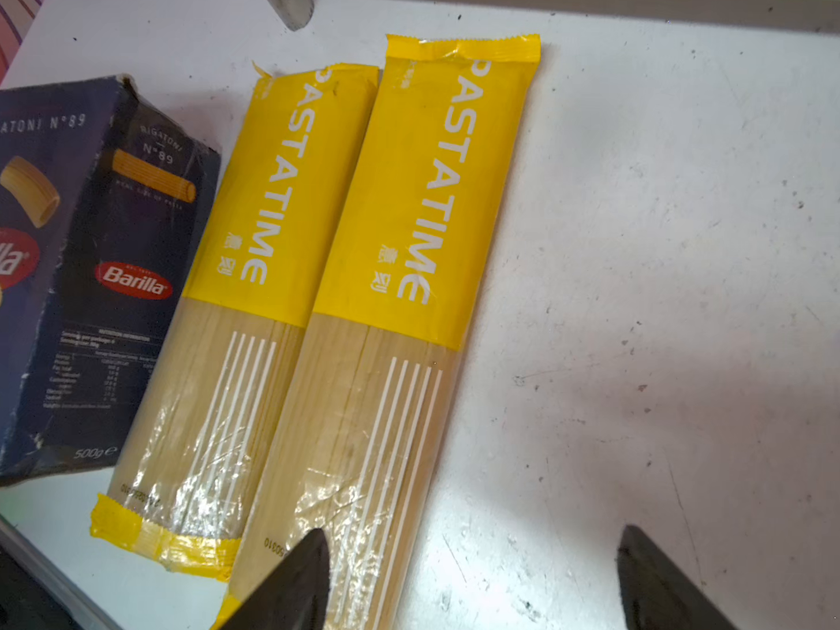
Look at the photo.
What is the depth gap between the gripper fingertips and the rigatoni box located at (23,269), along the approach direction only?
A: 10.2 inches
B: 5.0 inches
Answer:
B
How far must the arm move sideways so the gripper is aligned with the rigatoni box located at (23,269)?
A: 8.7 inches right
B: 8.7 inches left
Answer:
B
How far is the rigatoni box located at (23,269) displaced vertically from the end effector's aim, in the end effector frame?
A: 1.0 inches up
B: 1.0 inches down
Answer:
A
